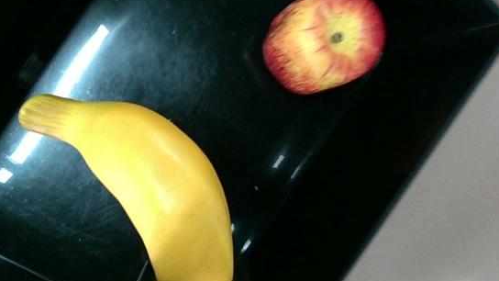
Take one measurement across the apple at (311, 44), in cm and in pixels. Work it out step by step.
Real size ≈ 7.9 cm
Edges: (266, 65), (381, 14)
Size in pixels = √((381 − 266)² + (65 − 14)²) = 126 px
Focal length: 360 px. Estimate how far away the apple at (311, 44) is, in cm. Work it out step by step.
Distance from the camera = focal length × real size ÷ size in pixels = 360 × 7.9 ÷ 126 = 22.6 cm
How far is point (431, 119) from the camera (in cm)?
20.6
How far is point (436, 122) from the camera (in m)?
0.202
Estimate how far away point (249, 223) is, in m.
0.287
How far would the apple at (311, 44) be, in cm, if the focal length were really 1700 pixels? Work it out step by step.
Distance from the camera = focal length × real size ÷ size in pixels = 1700 × 7.9 ÷ 126 = 106.6 cm
